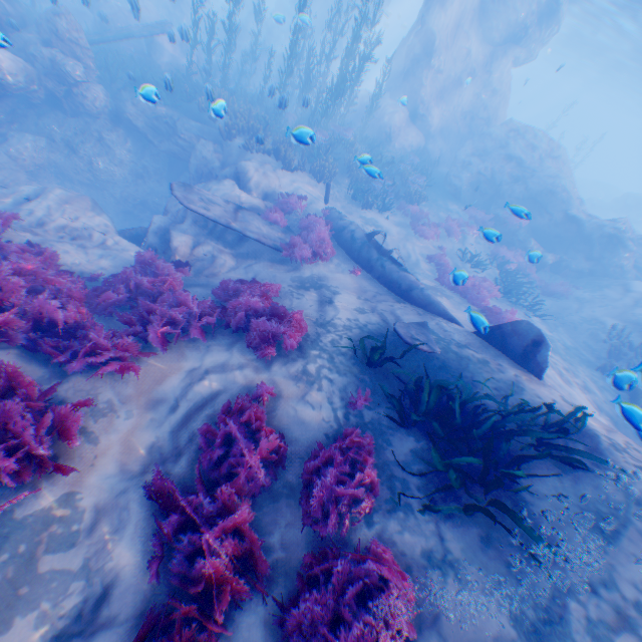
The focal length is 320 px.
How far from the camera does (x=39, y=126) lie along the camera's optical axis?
13.3 metres

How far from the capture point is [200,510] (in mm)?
3555

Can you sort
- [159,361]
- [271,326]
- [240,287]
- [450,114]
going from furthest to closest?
[450,114] > [240,287] > [271,326] > [159,361]

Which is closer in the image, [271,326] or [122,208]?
[271,326]

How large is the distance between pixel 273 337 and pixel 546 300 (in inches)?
629

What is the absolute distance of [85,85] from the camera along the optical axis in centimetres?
1355

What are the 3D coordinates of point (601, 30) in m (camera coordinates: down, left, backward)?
(-23.44, -22.63, -25.91)

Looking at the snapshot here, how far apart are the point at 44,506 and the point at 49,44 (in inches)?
713

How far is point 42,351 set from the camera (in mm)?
4617

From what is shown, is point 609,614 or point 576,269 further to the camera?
point 576,269

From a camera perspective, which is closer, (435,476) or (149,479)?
(149,479)

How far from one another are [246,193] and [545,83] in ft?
327

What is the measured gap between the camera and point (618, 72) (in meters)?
35.1

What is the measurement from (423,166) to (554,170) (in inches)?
306

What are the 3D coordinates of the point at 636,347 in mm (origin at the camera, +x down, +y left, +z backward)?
(1075, -12761, -12984)

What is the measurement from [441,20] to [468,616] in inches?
1050

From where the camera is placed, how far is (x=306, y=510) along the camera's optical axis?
3.98 meters

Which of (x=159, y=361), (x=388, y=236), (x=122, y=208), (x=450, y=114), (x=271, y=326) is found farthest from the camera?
(x=450, y=114)

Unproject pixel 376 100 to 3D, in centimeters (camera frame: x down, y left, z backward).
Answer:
(-1296, -328, -1889)

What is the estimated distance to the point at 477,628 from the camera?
3.33m

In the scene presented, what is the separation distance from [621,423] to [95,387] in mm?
12880

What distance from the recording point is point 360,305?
8.48m

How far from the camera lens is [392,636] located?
3104 millimetres
